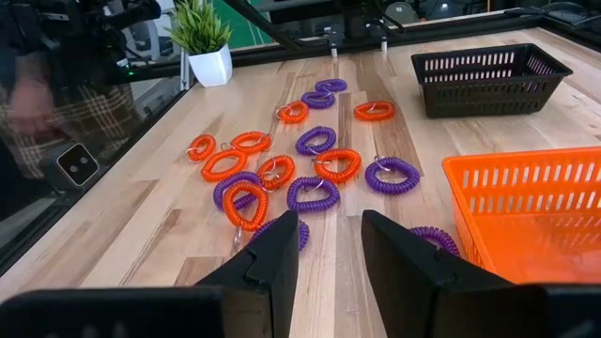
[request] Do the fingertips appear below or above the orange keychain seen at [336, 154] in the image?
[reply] below
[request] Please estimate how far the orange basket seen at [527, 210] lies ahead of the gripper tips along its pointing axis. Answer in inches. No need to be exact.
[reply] 5 in
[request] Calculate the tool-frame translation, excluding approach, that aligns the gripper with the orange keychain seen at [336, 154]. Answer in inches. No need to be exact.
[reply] 1 in right, then 2 in down
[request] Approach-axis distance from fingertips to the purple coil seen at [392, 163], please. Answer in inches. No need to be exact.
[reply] 8 in
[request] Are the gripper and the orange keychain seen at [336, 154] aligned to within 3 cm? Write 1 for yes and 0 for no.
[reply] 0
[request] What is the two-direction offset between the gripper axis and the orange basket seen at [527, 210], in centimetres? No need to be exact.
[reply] 17 cm right, then 6 cm down
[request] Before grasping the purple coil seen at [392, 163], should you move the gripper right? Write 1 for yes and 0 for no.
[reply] 1
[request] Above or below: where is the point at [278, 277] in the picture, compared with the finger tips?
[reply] below
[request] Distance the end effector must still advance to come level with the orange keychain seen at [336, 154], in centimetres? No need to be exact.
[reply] 24 cm
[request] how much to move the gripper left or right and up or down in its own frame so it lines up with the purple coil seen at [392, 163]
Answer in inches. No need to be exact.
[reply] 3 in right, then 2 in down
